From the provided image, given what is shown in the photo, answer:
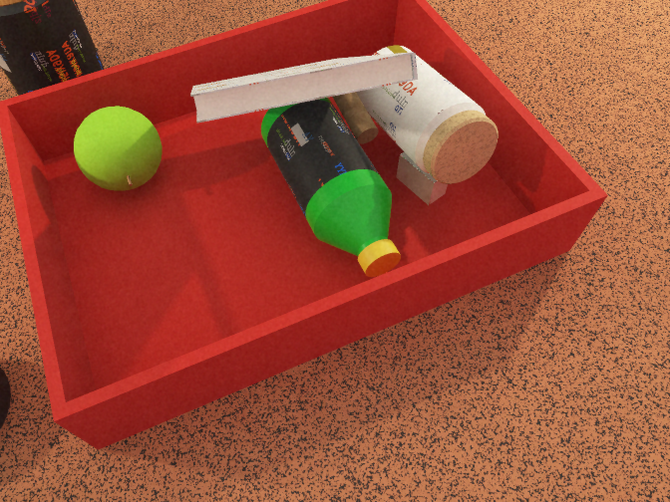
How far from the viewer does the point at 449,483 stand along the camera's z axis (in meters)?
0.379

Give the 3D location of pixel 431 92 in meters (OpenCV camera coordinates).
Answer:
(0.073, -0.122, 0.433)

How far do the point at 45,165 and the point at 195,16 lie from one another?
25.9 cm

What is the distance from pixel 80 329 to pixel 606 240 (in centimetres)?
43.6

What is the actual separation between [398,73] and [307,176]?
0.411ft

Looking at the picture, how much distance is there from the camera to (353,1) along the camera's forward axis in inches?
21.30

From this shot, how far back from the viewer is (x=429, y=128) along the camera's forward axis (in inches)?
16.58

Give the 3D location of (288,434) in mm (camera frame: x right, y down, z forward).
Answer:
(-33, 130, 393)

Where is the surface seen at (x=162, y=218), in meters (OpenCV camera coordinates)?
(-0.155, -0.029, 0.488)

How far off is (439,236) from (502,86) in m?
0.135

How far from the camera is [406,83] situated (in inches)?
17.65

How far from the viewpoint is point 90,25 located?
2.093 feet

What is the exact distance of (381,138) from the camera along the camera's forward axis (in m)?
0.539

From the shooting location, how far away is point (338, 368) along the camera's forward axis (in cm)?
42.0

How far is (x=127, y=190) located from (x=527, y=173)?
35.4cm

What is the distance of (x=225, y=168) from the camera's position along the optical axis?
518 millimetres

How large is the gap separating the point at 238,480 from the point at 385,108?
0.306 meters

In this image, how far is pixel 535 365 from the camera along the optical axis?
0.424m
